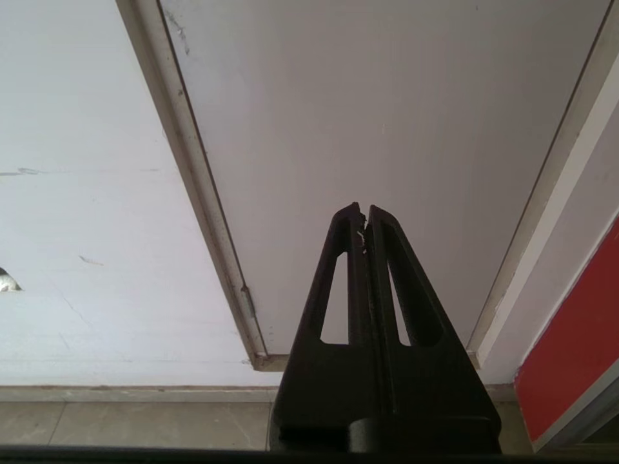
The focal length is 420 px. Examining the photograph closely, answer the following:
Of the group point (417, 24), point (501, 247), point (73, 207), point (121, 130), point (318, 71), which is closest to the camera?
point (417, 24)

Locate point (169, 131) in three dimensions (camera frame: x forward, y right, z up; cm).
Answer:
(57.3, -18.7, 13.6)

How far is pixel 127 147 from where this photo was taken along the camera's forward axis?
0.587 metres

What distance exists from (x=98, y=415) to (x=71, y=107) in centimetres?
98.3

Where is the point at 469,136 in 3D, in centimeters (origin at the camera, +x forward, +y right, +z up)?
(58.0, 22.4, 13.4)

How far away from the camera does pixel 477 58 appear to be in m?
0.502

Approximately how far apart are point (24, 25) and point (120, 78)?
103 millimetres

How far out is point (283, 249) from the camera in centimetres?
77.3

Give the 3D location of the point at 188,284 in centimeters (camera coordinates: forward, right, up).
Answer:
(80.8, -22.9, -10.0)

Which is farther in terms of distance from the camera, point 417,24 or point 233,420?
point 233,420

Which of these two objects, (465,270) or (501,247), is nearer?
(501,247)

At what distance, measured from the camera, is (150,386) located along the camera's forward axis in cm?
116.0

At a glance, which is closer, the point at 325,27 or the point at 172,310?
the point at 325,27

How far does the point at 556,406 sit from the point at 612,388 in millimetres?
178

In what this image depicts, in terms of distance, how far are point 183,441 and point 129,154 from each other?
860mm

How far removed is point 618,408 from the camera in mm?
713

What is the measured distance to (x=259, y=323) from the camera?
96.3 cm

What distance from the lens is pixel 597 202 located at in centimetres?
60.8

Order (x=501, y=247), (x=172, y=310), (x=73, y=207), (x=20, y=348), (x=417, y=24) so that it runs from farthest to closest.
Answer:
1. (x=20, y=348)
2. (x=172, y=310)
3. (x=501, y=247)
4. (x=73, y=207)
5. (x=417, y=24)

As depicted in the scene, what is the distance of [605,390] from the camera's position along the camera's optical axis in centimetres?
66.0

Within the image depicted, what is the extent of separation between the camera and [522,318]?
0.842 m

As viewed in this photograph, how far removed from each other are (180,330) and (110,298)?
16.2 cm

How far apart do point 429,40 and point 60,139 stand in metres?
0.496
